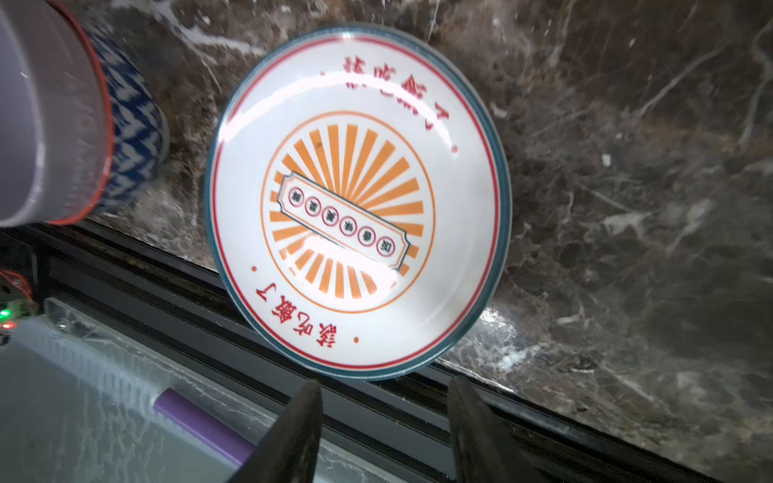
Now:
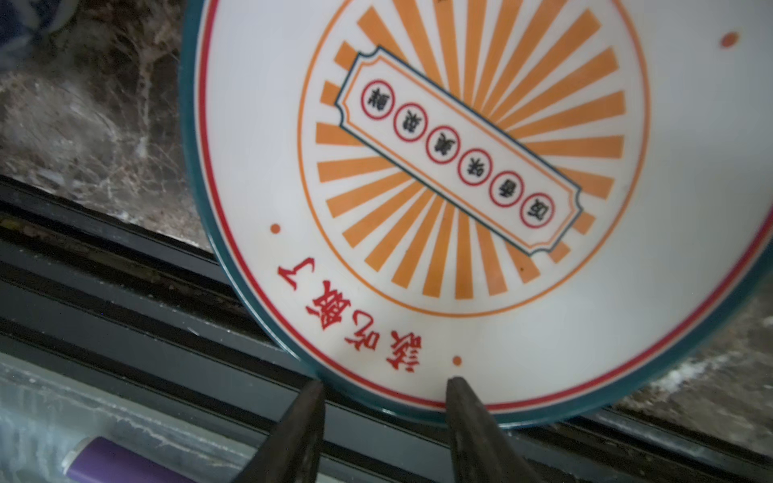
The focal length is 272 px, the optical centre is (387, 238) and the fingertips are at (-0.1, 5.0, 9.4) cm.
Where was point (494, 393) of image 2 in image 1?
[372, 361]
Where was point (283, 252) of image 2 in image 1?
[258, 281]
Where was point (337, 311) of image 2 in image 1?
[289, 313]
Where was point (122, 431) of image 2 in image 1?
[181, 385]
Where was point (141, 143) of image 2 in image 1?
[194, 218]
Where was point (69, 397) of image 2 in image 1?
[156, 362]
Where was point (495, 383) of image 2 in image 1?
[375, 352]
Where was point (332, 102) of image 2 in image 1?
[275, 200]
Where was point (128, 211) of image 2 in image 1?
[187, 254]
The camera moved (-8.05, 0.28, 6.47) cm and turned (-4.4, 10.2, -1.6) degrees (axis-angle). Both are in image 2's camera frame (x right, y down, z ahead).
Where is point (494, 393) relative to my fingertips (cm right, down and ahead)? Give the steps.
In image 1: (372, 361)
Lens distortion: small
Corrected for the turn = (372, 361) rotated by (4.4, -10.2, 1.6) degrees = (320, 338)
Shift in x = 320 - 494 = -174 px
Pixels from centre = 320 - 387 = -67 px
Depth = (focal length · move right - pixels from centre · move ahead) / shift = (272 · (-8.05) - (-67) · 6.47) / (-174) = (-2189.6 - (-433.49)) / (-174) = -1756.11 / (-174) = 10.1 cm
Right of the camera ≈ 4.0 cm
Down from the camera ≈ 5.4 cm
Offset = (right, down, depth) - fingertips = (4.0, 5.4, 10.1) - (-0.1, 5.0, 9.4) = (4.1, 0.4, 0.7) cm
Between the fingers? maybe
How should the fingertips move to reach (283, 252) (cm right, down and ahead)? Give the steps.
In image 1: (258, 281)
Lens distortion: small
Corrected for the turn = (258, 281) rotated by (4.4, -10.2, 1.6) degrees = (193, 259)
Shift in x = 193 - 283 = -90 px
Pixels from centre = 193 - 387 = -194 px
Depth = (focal length · move right - pixels from centre · move ahead) / shift = (272 · (-8.05) - (-194) · 6.47) / (-90) = (-2189.6 - (-1255.18)) / (-90) = -934.42 / (-90) = 10.4 cm
Right of the camera = (x - centre x) · depth / focal length = (283 - 387) · 10.4 / 272 = -4.0 cm
Down from the camera = (y - centre y) · depth / focal length = (252 - 238) · 10.4 / 272 = 0.5 cm
Offset = (right, down, depth) - fingertips = (-4.0, 0.5, 10.4) - (-0.1, 5.0, 9.4) = (-3.9, -4.5, 1.0) cm
Between the fingers? no
